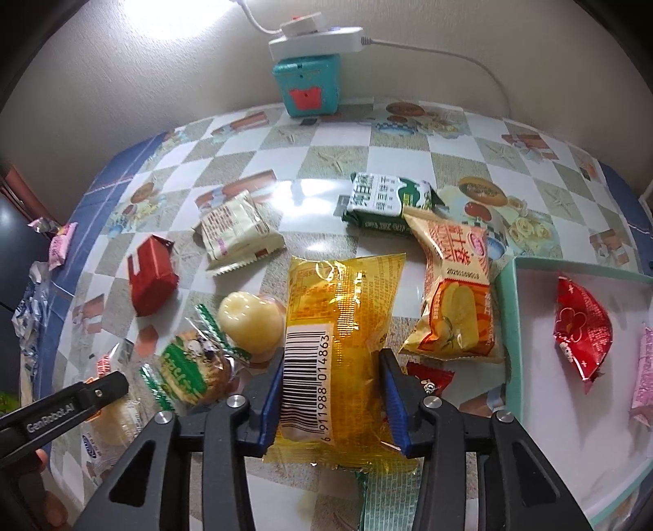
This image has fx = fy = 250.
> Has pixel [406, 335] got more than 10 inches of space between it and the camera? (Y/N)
N.
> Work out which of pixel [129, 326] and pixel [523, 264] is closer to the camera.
Pixel [523, 264], it seems.
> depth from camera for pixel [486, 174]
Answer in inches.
It's roughly 8.1 inches from the lens.
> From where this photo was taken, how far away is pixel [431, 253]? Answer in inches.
Roughly 5.5 inches.
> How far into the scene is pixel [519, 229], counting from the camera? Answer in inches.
Depth: 6.9 inches.
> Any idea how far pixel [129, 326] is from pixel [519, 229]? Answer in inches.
I'd say 14.7 inches.
